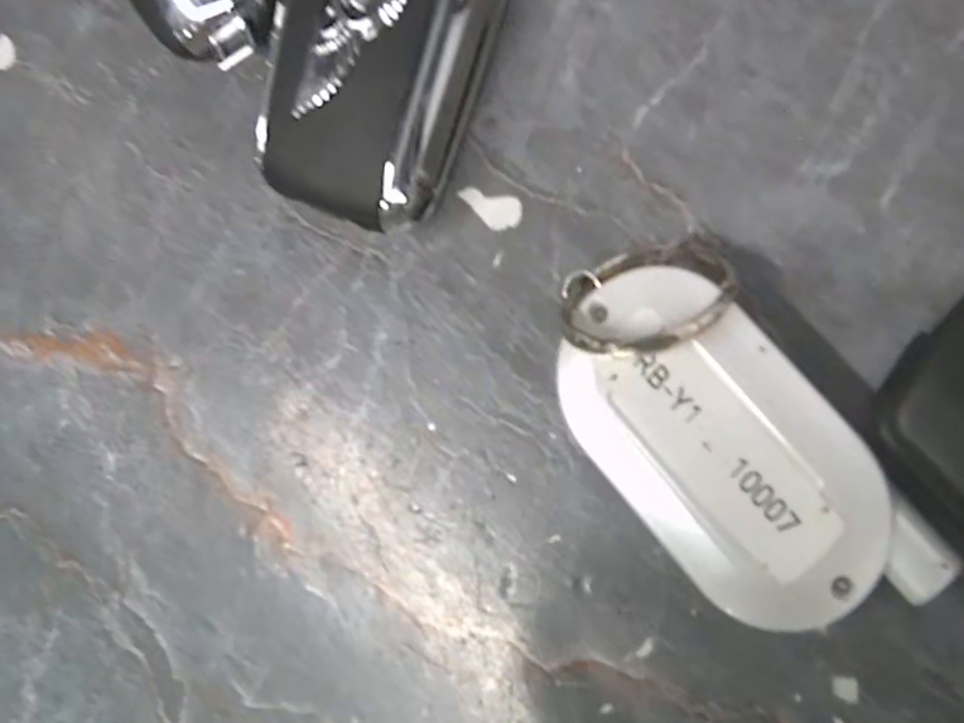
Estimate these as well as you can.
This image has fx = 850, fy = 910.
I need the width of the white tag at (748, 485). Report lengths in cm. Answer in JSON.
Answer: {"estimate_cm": 1.5}
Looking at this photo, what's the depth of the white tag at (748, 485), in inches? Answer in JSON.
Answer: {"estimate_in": 4.6}
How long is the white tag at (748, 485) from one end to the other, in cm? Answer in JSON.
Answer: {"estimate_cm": 3.6}
